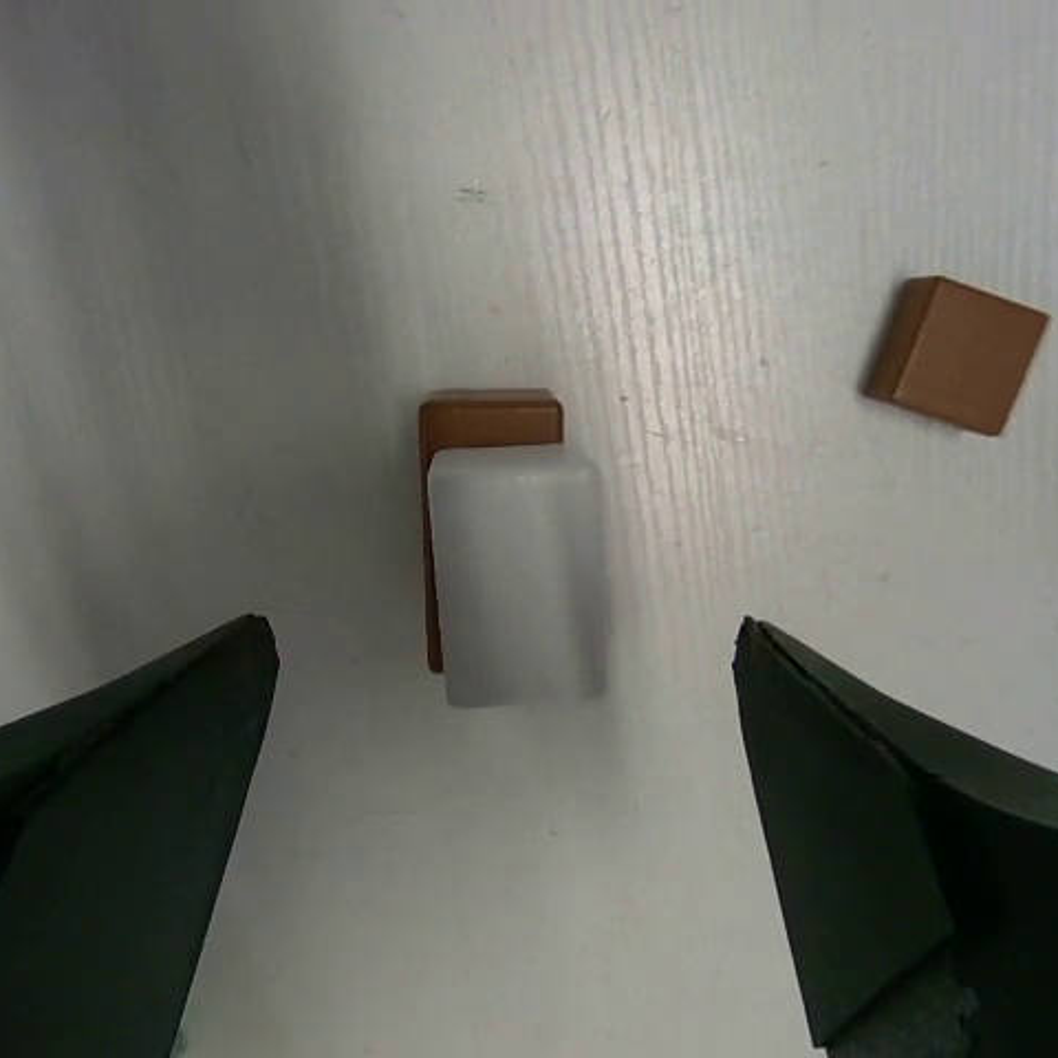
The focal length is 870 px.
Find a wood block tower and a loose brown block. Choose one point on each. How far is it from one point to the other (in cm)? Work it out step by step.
Wood block tower: at (508, 560), depth ≈ 15.4 cm
Loose brown block: at (955, 353), depth ≈ 19.5 cm
Offset in the image plane ≈ 11.0 cm
Depth offset = 19.5 − 15.4 = 4.1 cm
Total distance = √(offset in the image plane² + depth offset²) = √(11.0² + 4.1²) = 11.7 cm
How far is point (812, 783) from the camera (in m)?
0.109
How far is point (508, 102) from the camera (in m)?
0.189
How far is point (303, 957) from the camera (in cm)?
23.9
